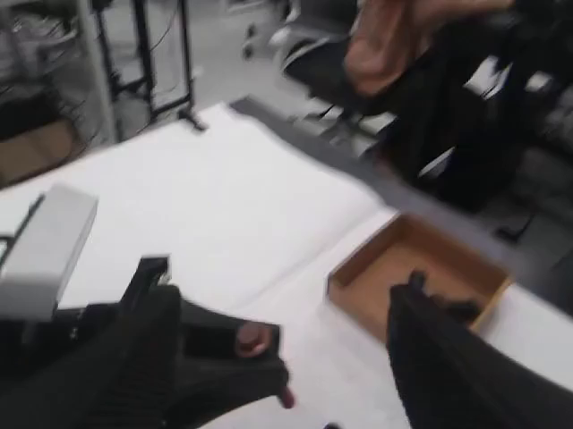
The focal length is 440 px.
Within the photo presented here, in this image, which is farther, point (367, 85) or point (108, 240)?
point (367, 85)

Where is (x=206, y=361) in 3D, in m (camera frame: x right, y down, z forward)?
(-0.042, 0.088, 0.235)

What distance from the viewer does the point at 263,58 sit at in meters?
2.86

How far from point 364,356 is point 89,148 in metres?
1.98

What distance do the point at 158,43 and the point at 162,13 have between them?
52.5cm

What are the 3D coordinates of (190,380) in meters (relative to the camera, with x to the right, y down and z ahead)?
(-0.045, 0.088, 0.210)

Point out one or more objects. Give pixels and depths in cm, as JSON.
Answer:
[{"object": "box", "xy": [358, 273], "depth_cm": 54.5}]

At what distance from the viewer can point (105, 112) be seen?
204.1 cm

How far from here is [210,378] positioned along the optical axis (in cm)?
21.6

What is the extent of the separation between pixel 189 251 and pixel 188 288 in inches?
2.34

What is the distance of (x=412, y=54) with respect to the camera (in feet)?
4.88

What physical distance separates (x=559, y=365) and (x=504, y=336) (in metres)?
0.06

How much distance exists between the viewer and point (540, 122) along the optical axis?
188.9cm

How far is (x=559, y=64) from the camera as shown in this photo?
1125 mm

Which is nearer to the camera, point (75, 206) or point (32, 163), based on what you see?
point (75, 206)

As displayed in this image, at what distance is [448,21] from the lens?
1264mm

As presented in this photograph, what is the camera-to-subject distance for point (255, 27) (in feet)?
10.71

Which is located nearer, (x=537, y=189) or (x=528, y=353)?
(x=528, y=353)
